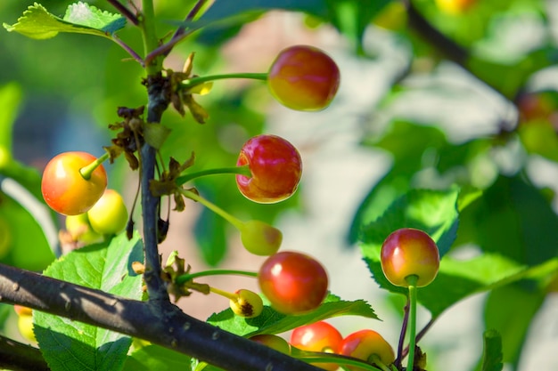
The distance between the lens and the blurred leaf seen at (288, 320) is 295 mm.
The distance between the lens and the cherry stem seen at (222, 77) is 273 mm.
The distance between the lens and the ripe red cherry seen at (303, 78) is 267 mm.
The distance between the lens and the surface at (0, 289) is 265 mm.
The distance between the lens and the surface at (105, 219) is 343 mm.
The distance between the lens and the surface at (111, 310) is 263 mm.
